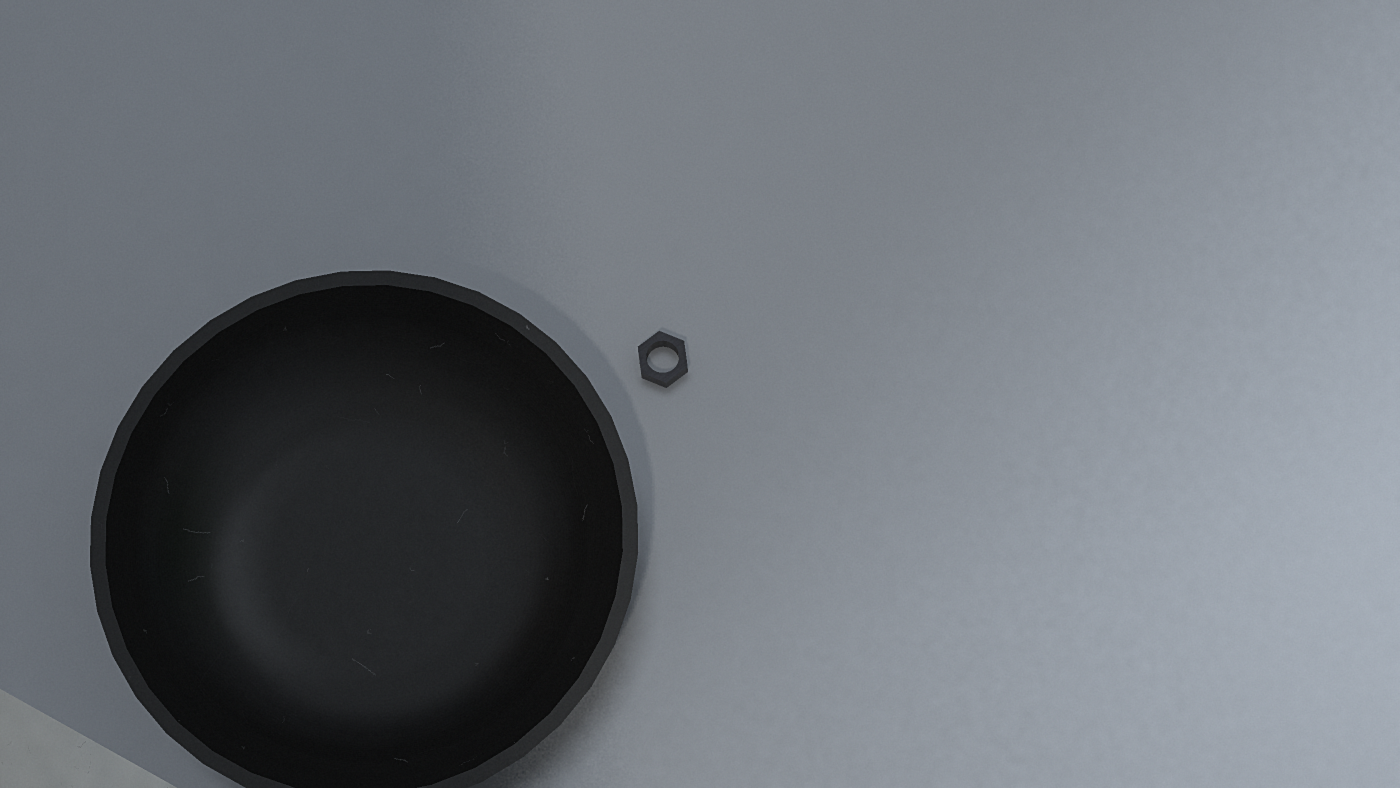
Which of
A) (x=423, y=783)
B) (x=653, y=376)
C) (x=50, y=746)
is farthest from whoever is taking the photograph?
(x=653, y=376)

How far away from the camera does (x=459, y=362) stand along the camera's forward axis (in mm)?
600

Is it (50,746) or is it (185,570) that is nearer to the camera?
(50,746)

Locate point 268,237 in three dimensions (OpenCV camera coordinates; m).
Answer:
(-0.090, -0.033, 0.621)

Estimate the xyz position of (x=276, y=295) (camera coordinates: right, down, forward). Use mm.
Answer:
(-84, -19, 588)

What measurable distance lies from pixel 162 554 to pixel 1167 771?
20.5 cm

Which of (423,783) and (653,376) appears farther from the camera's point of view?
(653,376)

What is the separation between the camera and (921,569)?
605 mm

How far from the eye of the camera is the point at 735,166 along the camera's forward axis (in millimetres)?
624

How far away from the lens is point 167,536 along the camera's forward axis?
0.592 metres

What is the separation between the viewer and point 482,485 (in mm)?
605

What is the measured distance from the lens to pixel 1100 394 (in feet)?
2.011

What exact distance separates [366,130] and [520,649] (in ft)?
0.383

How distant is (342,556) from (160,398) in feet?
0.162

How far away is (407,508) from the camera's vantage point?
0.604m

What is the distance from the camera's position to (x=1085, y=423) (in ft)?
2.007

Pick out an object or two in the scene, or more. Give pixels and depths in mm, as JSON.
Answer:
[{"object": "nut", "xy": [662, 342], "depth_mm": 612}]
